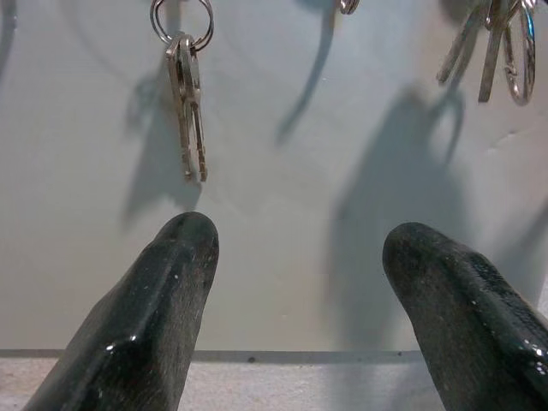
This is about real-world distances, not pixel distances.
For the log: distance between pixel column 181, row 380 and pixel column 360, row 164?
around 11.8 centimetres
Depth reading at pixel column 135, row 234?
around 16.3 centimetres
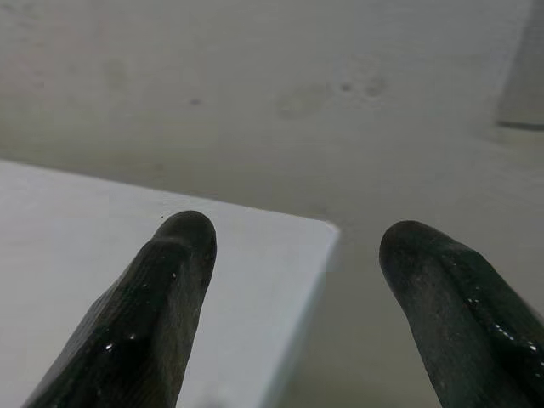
For the log: distance between pixel column 459, row 113 and pixel column 263, row 366?
around 37.9 centimetres
Depth reading at pixel column 450, row 118?
around 43.4 centimetres
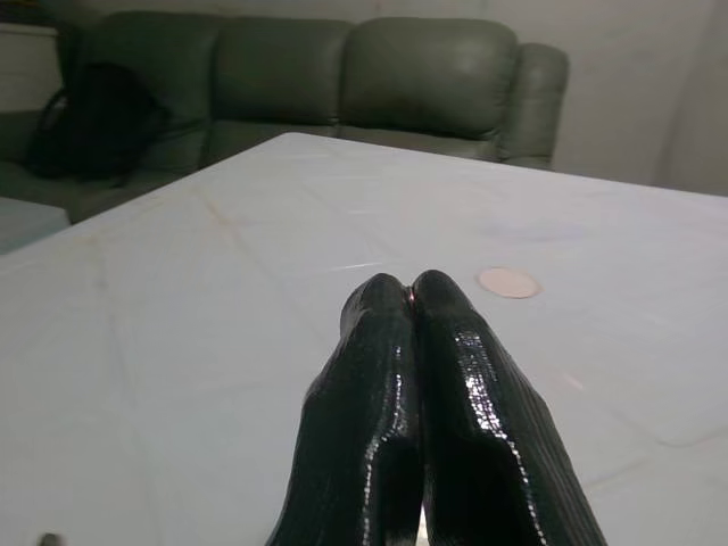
For the log: distance between pixel column 345, row 272 and pixel column 226, row 361?
around 13.3 centimetres
Depth reading at pixel column 345, row 272?
around 37.0 centimetres
